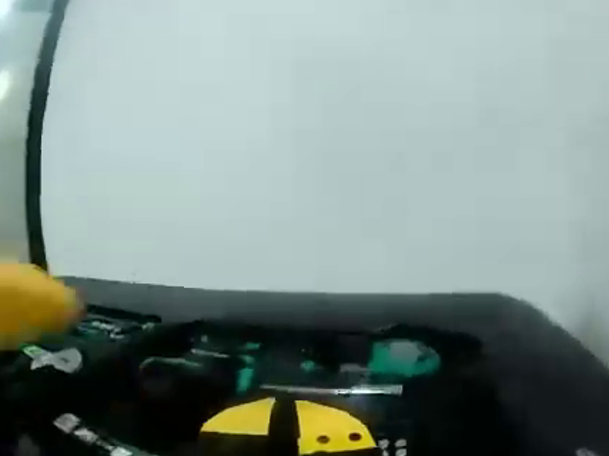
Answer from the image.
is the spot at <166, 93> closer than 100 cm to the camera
Yes.
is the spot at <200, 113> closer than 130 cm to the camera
Yes.
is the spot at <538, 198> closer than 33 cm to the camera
No.
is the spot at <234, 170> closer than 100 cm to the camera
Yes.
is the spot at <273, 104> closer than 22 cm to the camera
No.
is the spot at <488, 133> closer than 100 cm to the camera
Yes.
